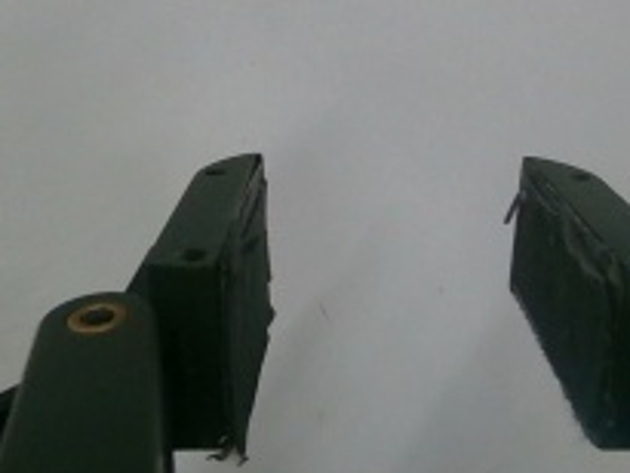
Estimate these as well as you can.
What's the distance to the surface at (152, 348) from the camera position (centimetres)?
7.4 centimetres
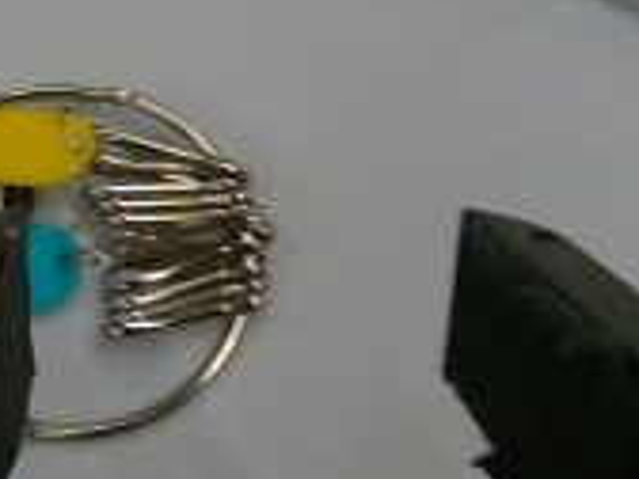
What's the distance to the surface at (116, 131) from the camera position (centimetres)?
20.0 centimetres
